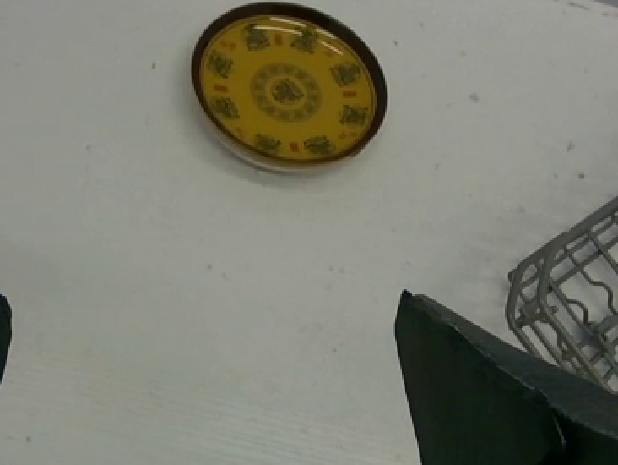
Operator: How far does the hand have to reach forward to get level with the patterned plate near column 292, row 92 in cm?
Robot: 33.8 cm.
Operator: What direction, left or right, puts the gripper in line with the patterned plate?
Robot: Right.
